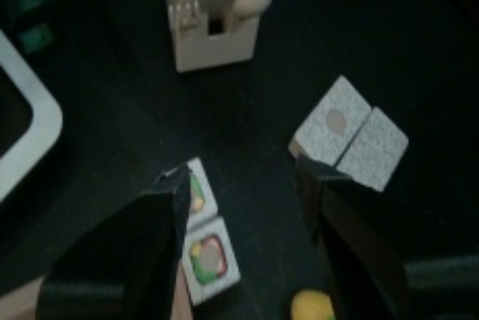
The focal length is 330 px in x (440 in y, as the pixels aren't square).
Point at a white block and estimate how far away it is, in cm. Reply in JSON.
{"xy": [208, 260], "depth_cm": 23.8}
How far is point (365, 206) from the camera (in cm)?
9.7
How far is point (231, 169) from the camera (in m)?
0.285
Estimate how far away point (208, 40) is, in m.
0.281
